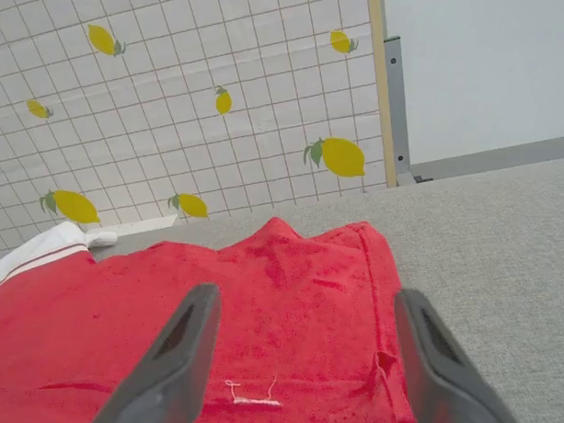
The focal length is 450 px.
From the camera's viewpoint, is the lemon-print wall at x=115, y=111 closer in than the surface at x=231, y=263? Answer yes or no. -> no
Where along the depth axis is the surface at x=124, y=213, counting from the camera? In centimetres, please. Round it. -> Close to 102 cm.
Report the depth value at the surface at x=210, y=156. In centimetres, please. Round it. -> That's 94 cm.
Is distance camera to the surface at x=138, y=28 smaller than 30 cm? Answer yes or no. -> no
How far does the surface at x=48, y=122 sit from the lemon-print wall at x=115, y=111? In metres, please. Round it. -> It's about 0.14 m.
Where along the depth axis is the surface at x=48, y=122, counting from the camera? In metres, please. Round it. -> Somewhere near 0.93 m.
